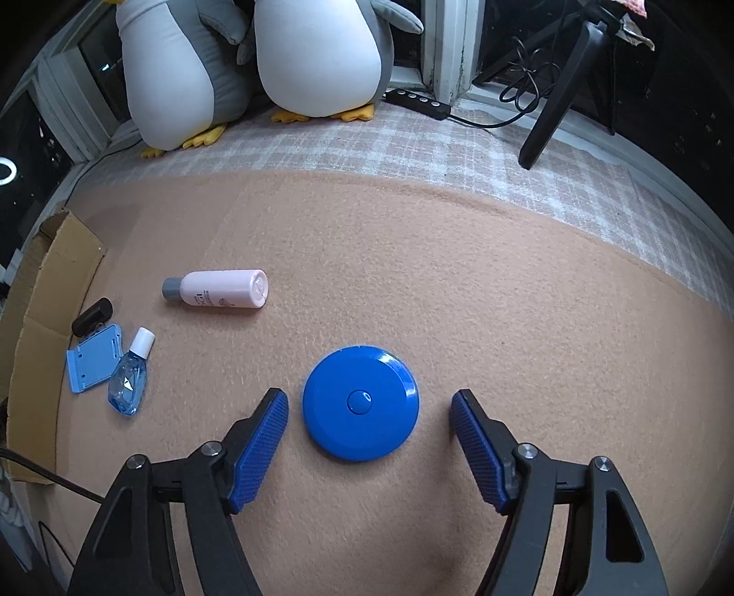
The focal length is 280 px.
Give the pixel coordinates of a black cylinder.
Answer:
[92, 315]

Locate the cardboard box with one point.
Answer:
(32, 330)

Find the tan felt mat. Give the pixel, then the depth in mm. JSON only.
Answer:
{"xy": [505, 298], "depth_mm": 141}

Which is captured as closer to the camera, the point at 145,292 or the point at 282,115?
the point at 145,292

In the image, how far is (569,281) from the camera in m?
0.143

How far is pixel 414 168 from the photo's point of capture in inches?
7.30

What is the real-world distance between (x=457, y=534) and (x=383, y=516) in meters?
0.037

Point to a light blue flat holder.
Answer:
(92, 359)

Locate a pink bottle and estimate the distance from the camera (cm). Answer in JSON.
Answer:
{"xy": [217, 289], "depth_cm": 13.4}

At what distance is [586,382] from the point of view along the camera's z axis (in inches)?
4.71

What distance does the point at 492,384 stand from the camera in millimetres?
125

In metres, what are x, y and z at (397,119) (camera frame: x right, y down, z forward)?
(0.027, -0.186, 0.216)

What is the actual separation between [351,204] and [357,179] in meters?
0.025

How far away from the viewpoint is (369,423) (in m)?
0.110

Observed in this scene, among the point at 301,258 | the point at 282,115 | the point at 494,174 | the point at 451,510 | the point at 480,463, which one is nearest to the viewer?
the point at 480,463

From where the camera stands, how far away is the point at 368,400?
0.372 feet

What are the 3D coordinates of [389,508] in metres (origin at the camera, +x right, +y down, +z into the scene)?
(0.010, 0.085, 0.107)

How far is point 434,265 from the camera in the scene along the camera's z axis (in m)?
0.151

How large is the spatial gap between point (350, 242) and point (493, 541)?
179 millimetres

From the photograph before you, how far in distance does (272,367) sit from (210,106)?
278mm

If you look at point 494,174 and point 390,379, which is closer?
point 390,379

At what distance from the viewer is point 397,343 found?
0.136 m

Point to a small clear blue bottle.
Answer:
[130, 382]
